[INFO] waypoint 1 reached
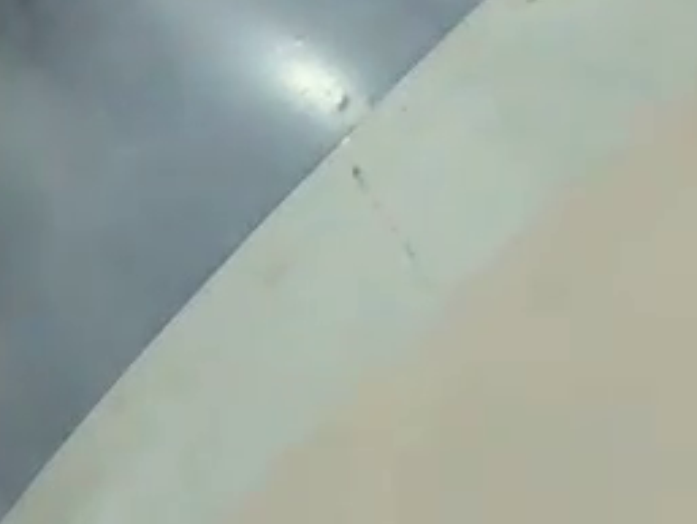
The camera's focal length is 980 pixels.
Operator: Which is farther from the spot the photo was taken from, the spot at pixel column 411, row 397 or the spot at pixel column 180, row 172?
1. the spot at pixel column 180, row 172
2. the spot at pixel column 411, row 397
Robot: 1
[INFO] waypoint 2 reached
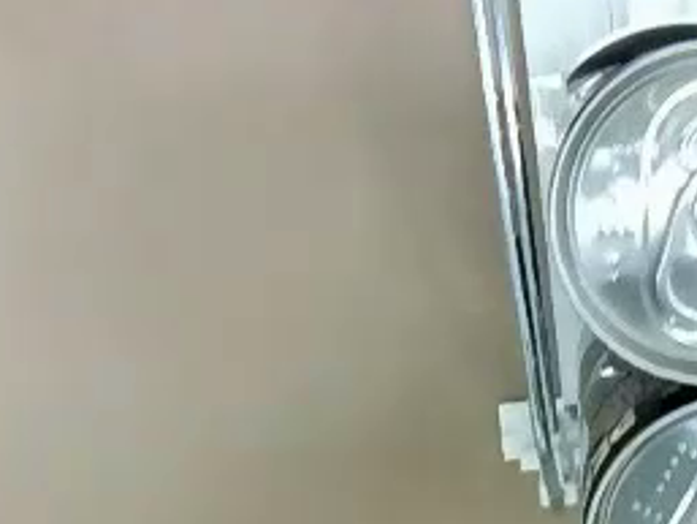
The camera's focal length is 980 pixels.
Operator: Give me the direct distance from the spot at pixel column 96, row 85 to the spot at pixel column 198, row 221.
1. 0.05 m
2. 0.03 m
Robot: 1
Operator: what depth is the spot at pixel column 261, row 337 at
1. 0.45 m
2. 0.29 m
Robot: 2
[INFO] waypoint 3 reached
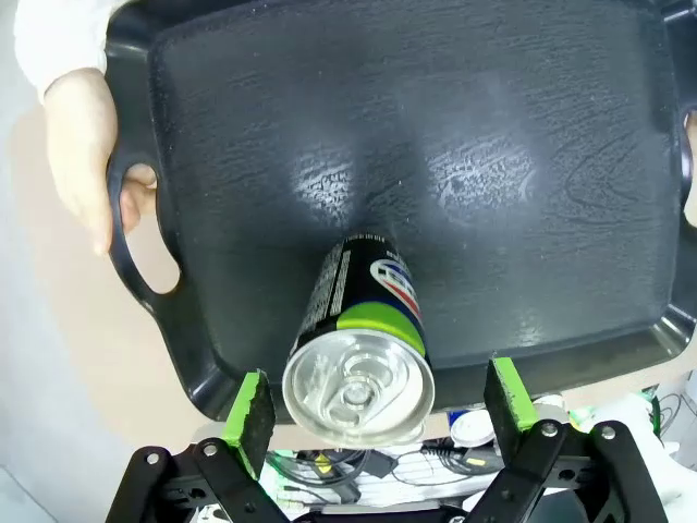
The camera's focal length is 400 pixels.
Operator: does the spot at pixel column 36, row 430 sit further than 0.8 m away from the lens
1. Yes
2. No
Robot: 1
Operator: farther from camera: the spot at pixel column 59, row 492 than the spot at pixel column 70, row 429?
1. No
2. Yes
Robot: 2
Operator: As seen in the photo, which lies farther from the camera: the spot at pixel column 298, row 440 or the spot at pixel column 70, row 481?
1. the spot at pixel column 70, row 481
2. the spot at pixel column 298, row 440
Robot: 1
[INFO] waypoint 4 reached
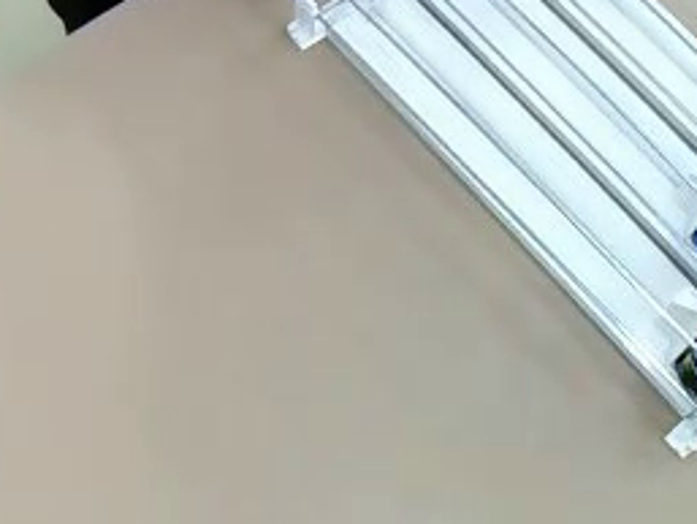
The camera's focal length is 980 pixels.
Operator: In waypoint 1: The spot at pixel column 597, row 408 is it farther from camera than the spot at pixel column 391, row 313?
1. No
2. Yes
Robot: 1
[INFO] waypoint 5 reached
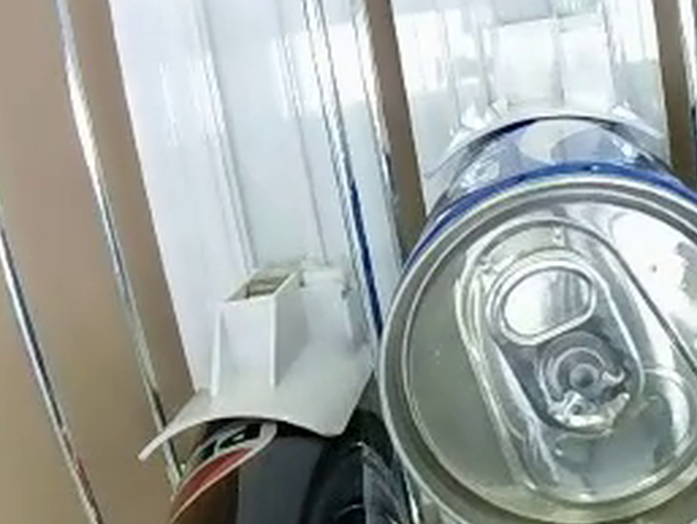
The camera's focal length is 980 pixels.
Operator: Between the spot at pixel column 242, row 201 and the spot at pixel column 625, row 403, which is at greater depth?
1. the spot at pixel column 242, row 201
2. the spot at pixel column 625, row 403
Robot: 1
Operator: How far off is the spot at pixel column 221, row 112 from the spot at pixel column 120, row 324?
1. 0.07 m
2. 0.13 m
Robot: 1
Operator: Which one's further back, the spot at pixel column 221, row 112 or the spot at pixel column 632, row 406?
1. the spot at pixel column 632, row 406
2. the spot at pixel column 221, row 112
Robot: 2
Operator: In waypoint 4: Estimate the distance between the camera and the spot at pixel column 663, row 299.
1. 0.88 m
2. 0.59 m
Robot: 2
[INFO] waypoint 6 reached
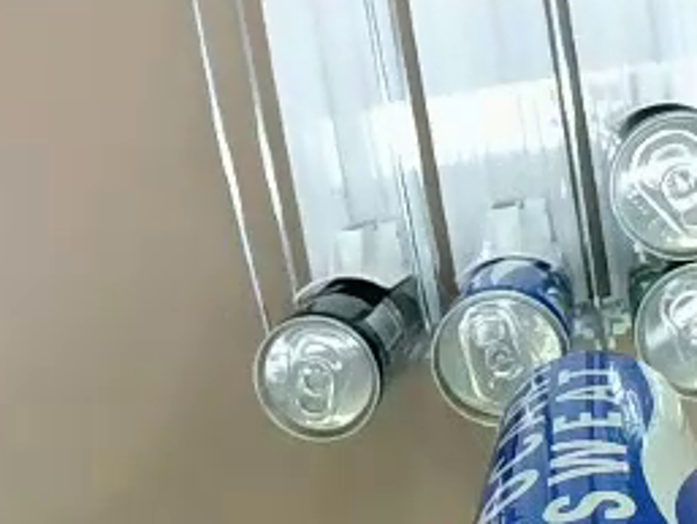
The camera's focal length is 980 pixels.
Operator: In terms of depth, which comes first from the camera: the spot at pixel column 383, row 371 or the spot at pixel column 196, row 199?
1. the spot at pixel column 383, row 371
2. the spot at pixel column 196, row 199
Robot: 1
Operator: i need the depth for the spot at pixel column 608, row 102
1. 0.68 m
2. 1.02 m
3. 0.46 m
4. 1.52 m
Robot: 3
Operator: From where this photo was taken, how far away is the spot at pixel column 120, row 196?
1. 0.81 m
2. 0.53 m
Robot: 2
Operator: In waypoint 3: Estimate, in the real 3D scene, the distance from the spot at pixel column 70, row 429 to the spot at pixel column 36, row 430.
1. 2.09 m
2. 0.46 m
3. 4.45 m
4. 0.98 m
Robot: 2
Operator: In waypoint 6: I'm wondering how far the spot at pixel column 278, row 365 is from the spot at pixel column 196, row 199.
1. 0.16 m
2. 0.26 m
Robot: 1
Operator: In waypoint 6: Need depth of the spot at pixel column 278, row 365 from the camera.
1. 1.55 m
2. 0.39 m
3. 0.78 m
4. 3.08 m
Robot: 2
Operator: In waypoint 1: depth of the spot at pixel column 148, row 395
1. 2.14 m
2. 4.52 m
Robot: 1
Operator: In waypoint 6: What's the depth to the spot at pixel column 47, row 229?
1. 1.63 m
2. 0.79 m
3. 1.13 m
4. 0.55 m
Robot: 4
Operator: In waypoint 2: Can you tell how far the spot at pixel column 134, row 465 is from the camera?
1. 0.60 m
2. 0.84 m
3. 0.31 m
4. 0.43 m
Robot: 3
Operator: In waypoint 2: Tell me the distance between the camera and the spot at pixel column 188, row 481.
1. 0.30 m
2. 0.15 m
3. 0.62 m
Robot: 1
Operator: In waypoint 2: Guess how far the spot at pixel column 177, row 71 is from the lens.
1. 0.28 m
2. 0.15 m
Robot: 1
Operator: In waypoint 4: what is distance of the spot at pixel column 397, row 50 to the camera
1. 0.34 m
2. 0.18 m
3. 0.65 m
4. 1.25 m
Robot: 3
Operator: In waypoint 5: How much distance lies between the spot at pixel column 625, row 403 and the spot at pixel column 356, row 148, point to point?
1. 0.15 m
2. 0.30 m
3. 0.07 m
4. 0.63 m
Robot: 1
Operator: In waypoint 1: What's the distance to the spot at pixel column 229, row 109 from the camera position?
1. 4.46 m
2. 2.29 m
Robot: 2
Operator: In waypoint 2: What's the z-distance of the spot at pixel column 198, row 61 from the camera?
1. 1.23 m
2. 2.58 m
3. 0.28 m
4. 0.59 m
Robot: 3
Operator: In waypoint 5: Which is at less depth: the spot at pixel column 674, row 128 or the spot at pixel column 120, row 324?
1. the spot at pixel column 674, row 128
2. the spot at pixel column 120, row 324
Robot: 1
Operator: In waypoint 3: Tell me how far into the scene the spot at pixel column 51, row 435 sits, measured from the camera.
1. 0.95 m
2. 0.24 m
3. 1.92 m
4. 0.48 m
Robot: 3
